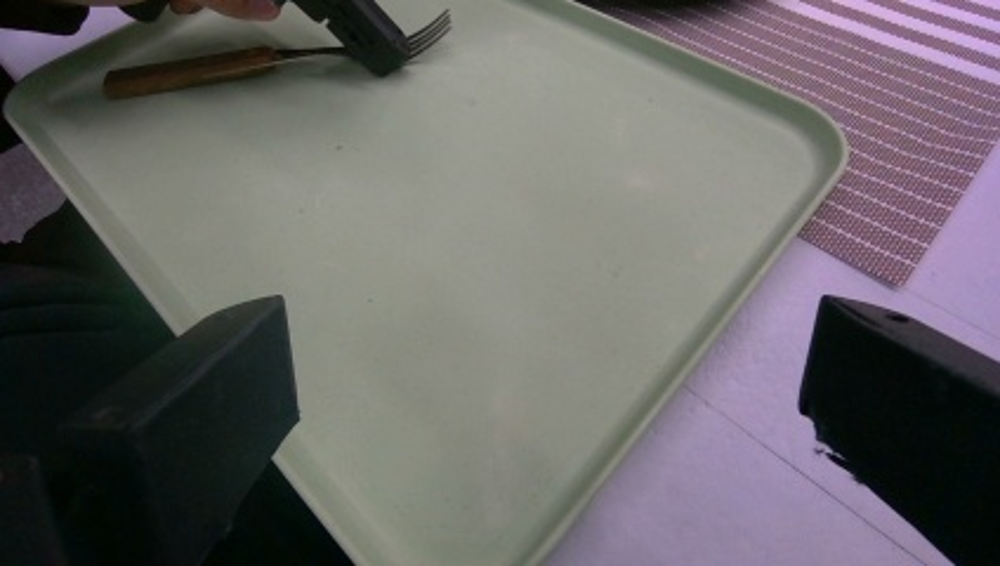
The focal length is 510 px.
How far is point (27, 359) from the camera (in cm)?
17.5
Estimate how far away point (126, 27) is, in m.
0.315
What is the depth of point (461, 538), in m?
0.161
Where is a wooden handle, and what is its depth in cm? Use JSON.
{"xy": [137, 81], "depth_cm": 29.1}
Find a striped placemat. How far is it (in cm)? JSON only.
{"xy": [890, 62], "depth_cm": 27.1}
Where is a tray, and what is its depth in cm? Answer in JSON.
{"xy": [515, 213], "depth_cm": 22.9}
